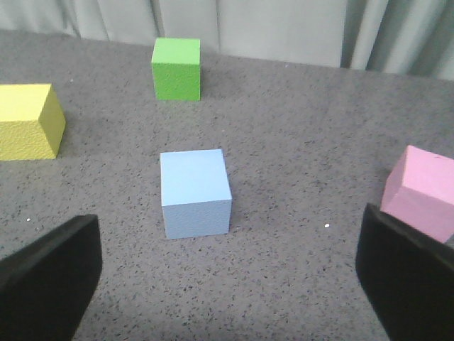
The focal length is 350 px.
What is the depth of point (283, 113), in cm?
47.6
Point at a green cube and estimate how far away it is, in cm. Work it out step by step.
Location: (175, 60)
Edge pixels: (175, 38), (175, 99)
Size in pixels = 99 − 38 = 61 px
Actual size ≈ 8.2 cm
Depth = focal length × actual size / size in pixels = 350 × 8.2 / 61 = 47.0 cm
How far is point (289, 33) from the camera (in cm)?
53.5
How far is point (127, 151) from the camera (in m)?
0.412
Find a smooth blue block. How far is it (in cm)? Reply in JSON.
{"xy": [196, 197], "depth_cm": 30.0}
